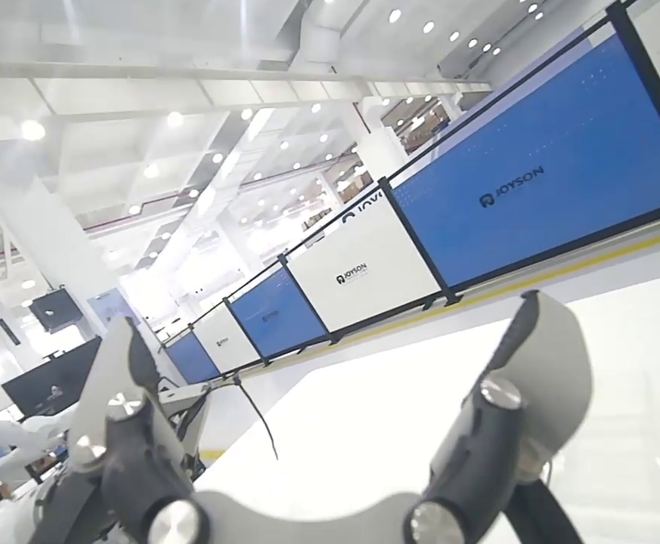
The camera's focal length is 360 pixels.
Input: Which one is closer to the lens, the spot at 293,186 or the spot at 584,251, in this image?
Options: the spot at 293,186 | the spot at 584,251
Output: the spot at 584,251
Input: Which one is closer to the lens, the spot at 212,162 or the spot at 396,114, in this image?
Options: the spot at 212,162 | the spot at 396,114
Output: the spot at 212,162
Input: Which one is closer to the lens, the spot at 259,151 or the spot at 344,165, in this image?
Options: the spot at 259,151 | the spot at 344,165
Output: the spot at 259,151
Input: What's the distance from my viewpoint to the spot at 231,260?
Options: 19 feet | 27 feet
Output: 27 feet
